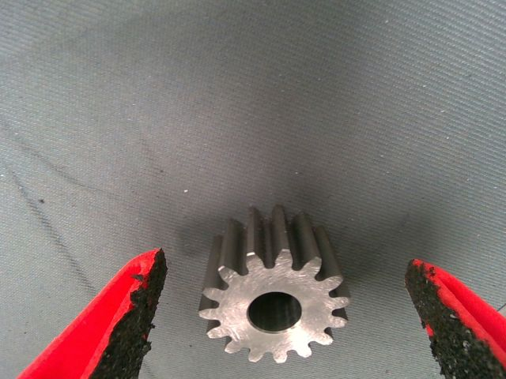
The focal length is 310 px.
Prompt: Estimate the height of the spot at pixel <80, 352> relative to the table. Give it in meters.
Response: 0.047 meters

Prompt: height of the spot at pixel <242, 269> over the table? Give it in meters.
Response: 0.023 meters

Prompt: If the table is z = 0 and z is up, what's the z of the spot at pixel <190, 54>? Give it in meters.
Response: 0.000 meters

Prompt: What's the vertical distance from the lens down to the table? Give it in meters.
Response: 0.089 meters

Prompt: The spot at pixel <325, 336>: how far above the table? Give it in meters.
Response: 0.025 meters

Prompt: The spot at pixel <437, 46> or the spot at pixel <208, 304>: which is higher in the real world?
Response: the spot at pixel <208, 304>

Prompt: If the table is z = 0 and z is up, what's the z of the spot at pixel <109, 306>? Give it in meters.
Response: 0.036 meters

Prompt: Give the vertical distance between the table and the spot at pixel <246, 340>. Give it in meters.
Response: 0.025 meters

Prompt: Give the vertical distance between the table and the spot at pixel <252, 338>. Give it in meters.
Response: 0.025 meters

